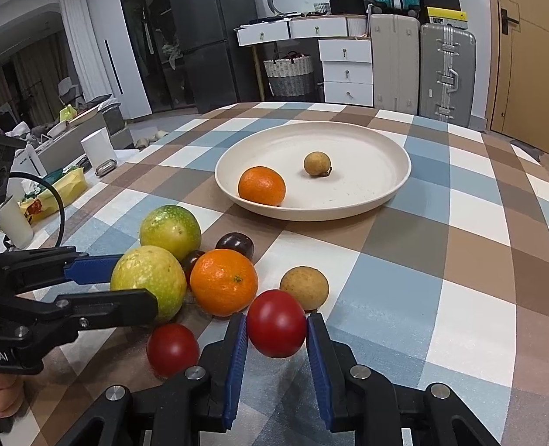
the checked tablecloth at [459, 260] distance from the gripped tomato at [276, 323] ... 16.1 cm
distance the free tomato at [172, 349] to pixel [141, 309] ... 2.8 cm
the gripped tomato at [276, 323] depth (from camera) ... 10.8 cm
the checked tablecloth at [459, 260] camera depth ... 17.4 cm
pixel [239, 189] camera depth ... 23.3 cm
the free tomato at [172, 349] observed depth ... 12.5 cm
